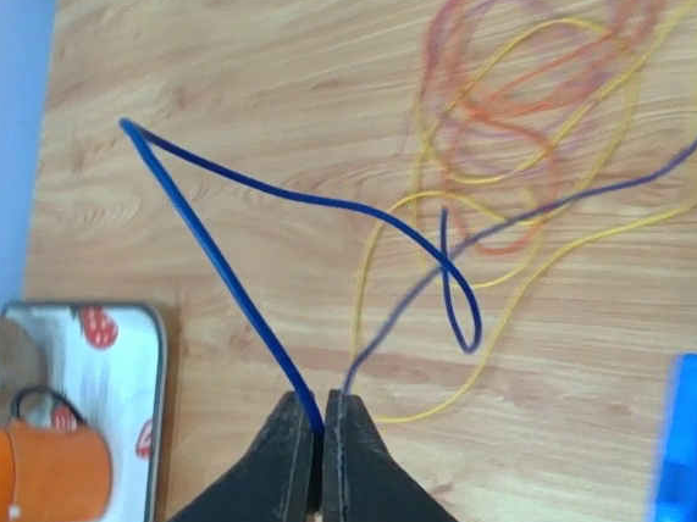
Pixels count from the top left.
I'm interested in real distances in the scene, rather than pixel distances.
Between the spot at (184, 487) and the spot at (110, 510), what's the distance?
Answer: 11.2cm
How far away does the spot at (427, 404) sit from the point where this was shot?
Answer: 42.6cm
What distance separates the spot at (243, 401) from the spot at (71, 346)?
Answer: 27.1cm
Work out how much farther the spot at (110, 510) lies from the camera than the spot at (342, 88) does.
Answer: 13.2cm
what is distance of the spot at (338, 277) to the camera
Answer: 49.0cm
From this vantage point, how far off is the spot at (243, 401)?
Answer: 54.2cm
